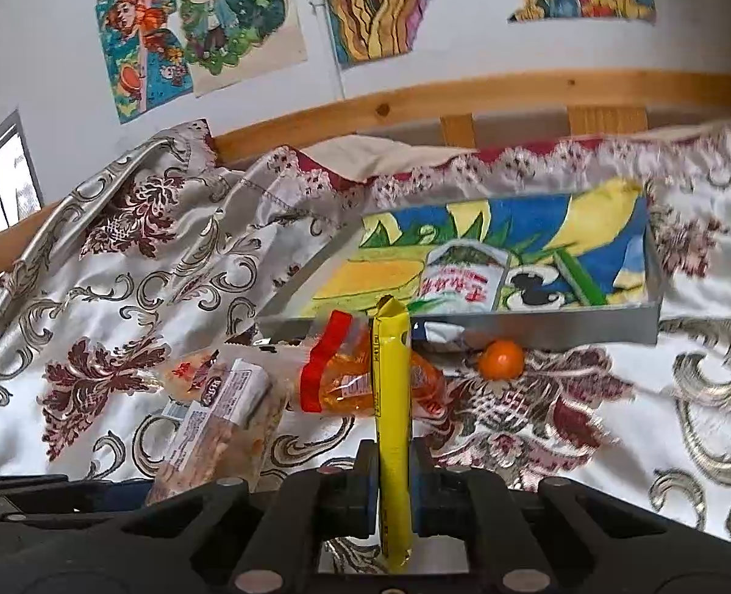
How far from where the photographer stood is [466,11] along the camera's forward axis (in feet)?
1.986

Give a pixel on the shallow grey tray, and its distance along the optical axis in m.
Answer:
(541, 330), 0.298 m

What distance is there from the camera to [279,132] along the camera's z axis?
2.418 ft

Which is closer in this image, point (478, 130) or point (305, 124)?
point (478, 130)

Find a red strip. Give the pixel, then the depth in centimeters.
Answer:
(315, 374), 27.0 centimeters

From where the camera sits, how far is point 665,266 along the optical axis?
328 millimetres

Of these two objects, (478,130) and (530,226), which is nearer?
(530,226)

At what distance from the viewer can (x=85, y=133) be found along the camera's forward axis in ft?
3.160

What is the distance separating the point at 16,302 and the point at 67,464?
0.256 metres

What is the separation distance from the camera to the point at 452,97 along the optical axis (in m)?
0.623

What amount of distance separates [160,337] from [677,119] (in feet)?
2.339

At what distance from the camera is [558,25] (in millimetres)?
566

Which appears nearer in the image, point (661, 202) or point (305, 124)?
point (661, 202)

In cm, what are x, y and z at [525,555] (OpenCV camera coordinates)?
(2.4, 3.8, 5.7)

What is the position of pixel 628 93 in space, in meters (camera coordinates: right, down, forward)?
(0.364, -0.299, 0.522)

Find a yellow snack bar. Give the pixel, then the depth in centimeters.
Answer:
(393, 408), 12.7 centimeters

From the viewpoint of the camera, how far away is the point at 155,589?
0.048 m

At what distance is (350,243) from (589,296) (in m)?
0.336

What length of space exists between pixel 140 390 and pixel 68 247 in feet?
1.032

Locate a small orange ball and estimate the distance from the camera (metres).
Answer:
[502,360], 0.298 metres

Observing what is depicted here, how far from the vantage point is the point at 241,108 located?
2.639 feet
